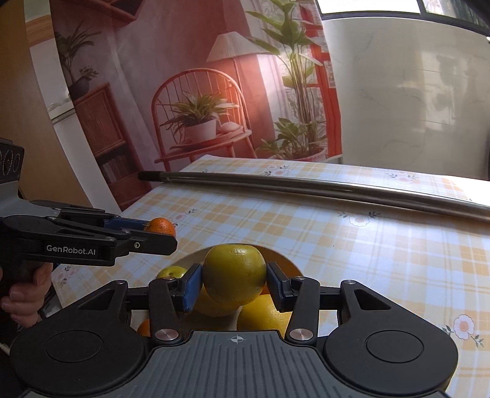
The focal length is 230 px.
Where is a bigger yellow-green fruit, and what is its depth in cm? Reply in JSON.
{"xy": [233, 270], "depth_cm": 12.6}
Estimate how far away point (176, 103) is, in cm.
88.4
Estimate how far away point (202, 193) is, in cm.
50.0
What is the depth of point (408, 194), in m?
0.271
